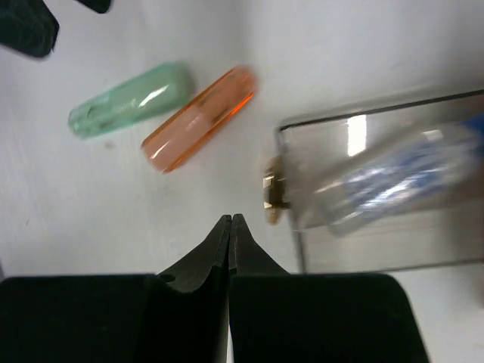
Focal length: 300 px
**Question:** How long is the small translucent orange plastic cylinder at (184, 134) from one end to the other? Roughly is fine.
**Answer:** 3 inches

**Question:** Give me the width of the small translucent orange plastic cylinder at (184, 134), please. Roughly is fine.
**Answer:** 1 inch

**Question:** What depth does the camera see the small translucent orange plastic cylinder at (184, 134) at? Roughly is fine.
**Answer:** 8 inches

